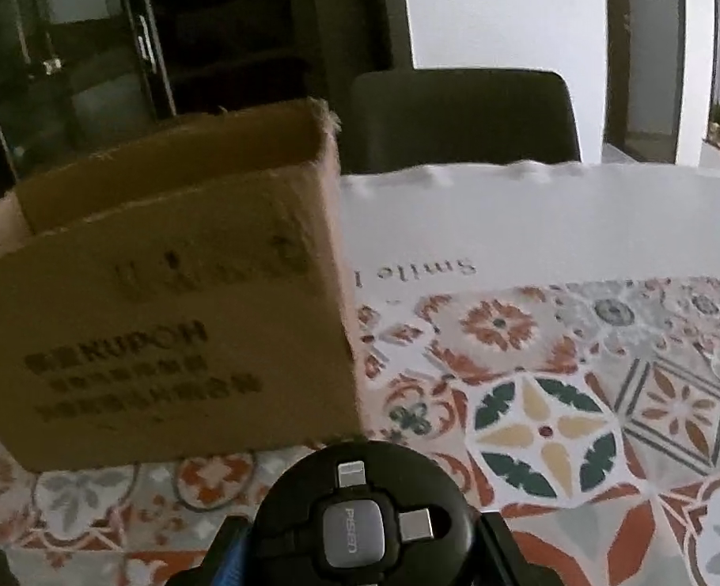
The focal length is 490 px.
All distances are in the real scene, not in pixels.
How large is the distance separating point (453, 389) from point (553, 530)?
0.344 feet

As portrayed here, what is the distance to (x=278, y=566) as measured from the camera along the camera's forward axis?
91mm

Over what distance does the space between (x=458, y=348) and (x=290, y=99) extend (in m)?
1.41

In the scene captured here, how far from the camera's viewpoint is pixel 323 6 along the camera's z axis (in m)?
1.36

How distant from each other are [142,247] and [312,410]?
115mm

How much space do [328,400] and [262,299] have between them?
0.07 m

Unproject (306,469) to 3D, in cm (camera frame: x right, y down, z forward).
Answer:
(-1.3, 4.1, 10.9)

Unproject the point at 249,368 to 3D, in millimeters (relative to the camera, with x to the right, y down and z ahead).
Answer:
(-50, 33, 216)

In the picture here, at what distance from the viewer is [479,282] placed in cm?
36.8

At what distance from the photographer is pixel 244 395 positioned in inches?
8.87

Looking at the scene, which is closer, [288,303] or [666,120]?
[288,303]

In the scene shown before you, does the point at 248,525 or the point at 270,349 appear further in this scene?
the point at 270,349

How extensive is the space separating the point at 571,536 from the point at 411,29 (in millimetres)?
1331

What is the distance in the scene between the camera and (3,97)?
1.26m

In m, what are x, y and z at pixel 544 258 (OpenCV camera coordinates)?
(0.154, -0.034, 0.392)

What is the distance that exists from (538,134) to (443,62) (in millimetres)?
676

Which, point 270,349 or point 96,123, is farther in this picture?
point 96,123

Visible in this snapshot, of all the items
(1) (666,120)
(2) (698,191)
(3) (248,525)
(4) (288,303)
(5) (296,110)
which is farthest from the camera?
(1) (666,120)

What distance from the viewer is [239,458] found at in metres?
0.25

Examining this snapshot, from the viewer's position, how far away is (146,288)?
187 millimetres

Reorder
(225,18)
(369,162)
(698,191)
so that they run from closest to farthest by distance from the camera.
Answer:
(698,191)
(369,162)
(225,18)

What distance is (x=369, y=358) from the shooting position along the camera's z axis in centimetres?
30.7

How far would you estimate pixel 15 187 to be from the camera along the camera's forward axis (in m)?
0.29
